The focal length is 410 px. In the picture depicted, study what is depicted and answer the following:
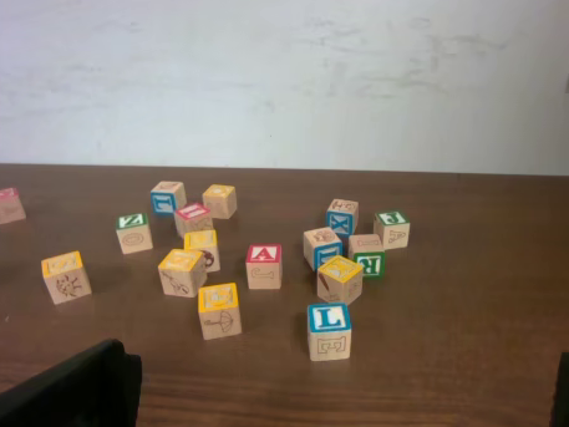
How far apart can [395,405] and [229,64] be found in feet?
1.597

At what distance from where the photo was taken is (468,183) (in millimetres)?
572

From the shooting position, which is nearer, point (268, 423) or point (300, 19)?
point (268, 423)

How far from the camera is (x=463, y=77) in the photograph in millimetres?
547

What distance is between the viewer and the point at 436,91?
1.839ft

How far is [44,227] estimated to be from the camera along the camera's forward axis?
507 mm

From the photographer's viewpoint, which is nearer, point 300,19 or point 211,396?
point 211,396

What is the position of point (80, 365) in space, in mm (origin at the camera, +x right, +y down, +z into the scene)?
(-38, 28, 79)

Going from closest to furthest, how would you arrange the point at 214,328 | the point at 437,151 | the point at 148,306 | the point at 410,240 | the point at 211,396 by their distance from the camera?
1. the point at 211,396
2. the point at 214,328
3. the point at 148,306
4. the point at 410,240
5. the point at 437,151

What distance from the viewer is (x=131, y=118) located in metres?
0.634

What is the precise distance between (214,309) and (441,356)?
179 mm

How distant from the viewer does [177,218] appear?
0.463 meters

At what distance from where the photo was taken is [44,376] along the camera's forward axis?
0.076m

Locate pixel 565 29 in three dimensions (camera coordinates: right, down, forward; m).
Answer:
(0.377, -0.248, 0.502)

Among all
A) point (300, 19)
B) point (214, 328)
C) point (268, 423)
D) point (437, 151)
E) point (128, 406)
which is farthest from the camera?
point (437, 151)

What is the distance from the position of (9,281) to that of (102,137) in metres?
0.301

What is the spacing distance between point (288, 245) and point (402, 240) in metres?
0.126

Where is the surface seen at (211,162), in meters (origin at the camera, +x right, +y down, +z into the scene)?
(-0.113, -0.080, 0.653)

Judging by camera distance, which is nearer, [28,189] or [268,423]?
[268,423]

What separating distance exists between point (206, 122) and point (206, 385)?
425 mm

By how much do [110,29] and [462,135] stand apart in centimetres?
52.2

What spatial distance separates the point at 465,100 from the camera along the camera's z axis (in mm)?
561

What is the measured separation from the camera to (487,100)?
0.557m
